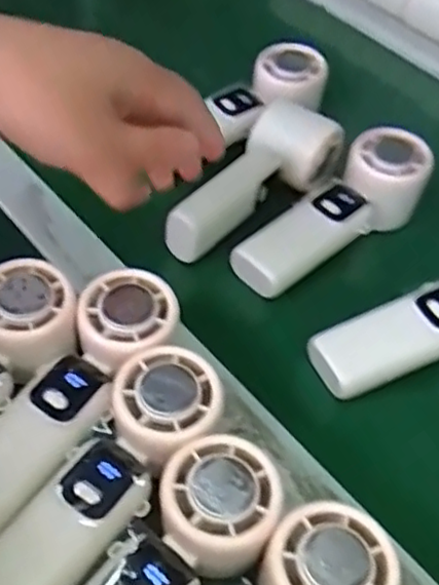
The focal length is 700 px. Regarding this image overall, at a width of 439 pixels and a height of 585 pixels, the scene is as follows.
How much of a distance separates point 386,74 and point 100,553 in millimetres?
594

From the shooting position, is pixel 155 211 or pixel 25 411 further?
pixel 155 211

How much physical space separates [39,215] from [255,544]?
29.7cm

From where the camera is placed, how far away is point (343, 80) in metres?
0.779

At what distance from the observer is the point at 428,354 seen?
43.0 centimetres

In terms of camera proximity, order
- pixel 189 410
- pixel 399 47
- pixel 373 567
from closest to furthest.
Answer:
pixel 373 567, pixel 189 410, pixel 399 47

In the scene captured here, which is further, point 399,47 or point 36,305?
point 399,47

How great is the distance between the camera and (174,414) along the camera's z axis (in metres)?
0.340

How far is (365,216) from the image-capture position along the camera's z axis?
506mm

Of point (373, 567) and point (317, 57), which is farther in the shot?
point (317, 57)

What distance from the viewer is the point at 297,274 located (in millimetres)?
475

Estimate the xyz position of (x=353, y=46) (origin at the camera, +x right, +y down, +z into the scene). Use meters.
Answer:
(0.137, -0.256, 0.762)

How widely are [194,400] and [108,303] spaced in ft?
0.256

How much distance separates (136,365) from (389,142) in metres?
0.270

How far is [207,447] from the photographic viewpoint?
33.0 centimetres

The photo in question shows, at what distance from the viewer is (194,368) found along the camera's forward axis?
359 millimetres

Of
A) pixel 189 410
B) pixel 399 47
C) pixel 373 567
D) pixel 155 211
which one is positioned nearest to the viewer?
pixel 373 567

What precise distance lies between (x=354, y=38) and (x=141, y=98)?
0.508 metres

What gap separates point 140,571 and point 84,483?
50 mm

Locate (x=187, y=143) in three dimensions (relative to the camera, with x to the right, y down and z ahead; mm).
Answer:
(-16, -73, 345)

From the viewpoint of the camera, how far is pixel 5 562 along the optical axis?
304mm

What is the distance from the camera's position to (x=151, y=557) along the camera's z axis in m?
0.306

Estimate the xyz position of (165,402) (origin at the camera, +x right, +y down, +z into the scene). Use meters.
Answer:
(-0.027, 0.055, 0.342)
